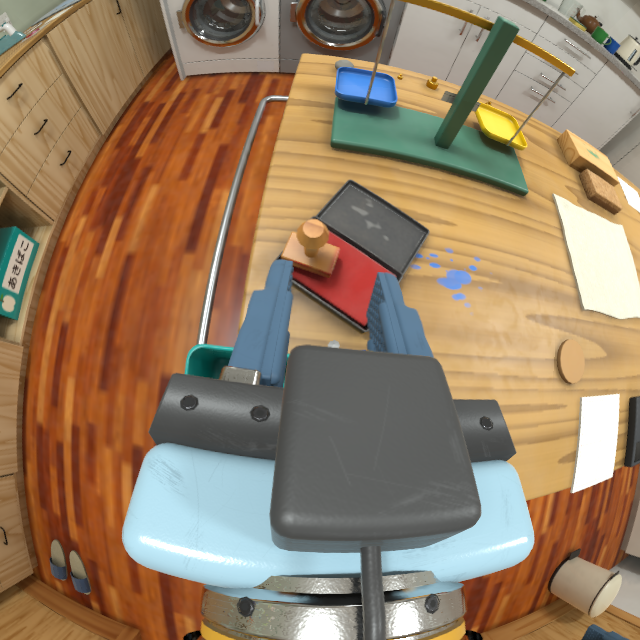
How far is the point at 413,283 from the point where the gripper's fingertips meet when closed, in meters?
0.173

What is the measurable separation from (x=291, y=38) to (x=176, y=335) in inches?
62.96

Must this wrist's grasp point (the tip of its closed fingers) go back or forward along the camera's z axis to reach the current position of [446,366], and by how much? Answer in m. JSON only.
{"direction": "forward", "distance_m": 0.127}

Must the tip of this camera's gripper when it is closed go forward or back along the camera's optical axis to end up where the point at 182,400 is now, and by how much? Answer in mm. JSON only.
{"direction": "back", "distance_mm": 91}

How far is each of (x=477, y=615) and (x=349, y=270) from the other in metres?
1.670

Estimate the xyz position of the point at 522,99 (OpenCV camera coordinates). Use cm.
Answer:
(122.2, -133.0, 116.4)

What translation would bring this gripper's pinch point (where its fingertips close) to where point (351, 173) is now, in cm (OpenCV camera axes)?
(3.2, -15.9, 17.2)

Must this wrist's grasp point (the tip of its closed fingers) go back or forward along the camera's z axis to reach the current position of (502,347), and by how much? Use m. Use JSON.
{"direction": "forward", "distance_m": 0.138}

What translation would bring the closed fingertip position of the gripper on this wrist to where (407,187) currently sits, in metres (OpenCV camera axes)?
(0.101, -0.145, 0.175)

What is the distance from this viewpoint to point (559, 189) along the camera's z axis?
14.76 inches

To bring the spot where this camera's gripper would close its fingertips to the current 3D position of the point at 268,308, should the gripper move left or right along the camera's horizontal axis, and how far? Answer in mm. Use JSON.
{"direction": "left", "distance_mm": 26}

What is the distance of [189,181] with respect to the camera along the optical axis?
1.118m

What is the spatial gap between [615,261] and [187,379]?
2.146 feet

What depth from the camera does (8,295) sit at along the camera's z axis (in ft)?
2.473

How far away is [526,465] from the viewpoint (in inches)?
10.46

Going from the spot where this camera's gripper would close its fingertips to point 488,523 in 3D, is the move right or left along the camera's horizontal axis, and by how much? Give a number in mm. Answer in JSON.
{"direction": "right", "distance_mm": 31}

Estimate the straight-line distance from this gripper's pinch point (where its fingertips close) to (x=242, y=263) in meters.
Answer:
0.957

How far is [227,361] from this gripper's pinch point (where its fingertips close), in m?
0.151

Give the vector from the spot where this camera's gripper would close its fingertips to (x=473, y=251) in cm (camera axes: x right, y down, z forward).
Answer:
(17.7, -6.5, 16.2)

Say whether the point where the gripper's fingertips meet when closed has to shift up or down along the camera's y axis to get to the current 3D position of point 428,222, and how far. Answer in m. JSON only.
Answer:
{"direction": "up", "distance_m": 0.097}
